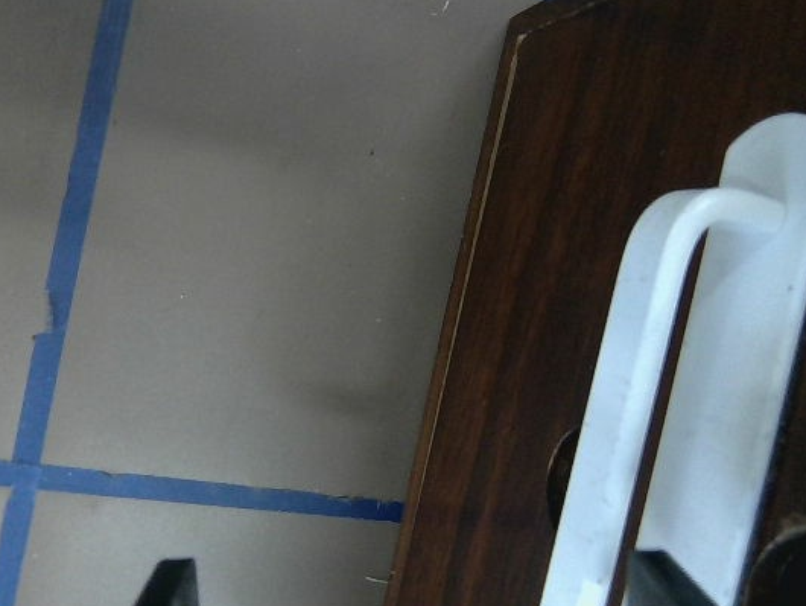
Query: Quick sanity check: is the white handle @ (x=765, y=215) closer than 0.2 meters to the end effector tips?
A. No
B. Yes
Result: B
